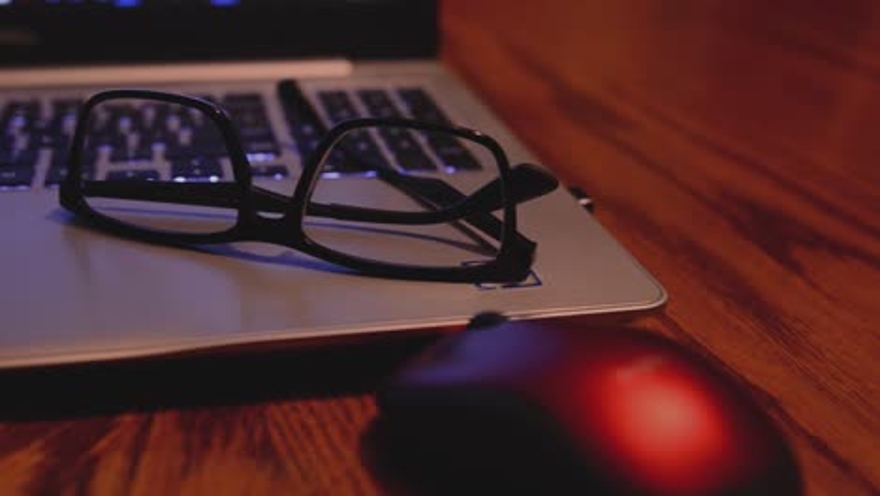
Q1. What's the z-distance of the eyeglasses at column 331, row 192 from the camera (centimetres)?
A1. 42.6 centimetres

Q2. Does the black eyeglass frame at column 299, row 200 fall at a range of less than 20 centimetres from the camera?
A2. nope

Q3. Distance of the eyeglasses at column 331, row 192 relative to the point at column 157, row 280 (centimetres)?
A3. 8.1 centimetres

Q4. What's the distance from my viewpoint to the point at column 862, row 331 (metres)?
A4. 0.393 metres

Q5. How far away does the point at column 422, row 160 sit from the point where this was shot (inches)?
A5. 17.9 inches

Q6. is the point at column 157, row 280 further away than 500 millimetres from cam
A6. nope

